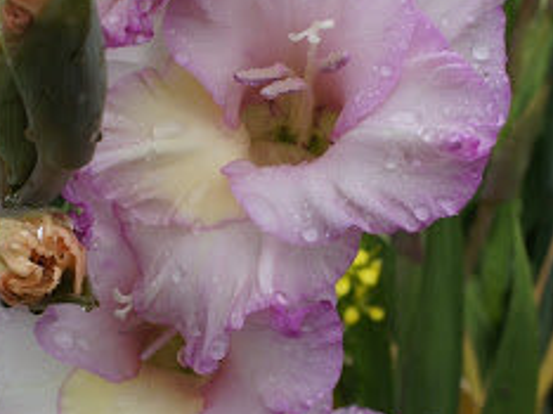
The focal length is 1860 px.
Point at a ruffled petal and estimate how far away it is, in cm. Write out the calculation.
Pixel: (386, 159)
Opposite edges: (258, 225), (495, 102)
Apparent size = √((495 − 258)² + (225 − 102)²) = 267 px
Physical size ≈ 5.7 cm
Depth = focal length × physical size ÷ apparent size = 1860 × 5.7 ÷ 267 = 39.7 cm
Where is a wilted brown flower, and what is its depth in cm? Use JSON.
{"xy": [29, 259], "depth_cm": 39.6}
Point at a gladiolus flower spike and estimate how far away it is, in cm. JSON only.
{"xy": [242, 218], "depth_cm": 40.8}
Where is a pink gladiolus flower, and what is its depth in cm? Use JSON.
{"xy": [322, 72], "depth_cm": 43.0}
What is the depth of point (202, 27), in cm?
41.0
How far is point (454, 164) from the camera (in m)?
0.40
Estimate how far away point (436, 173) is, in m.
0.40
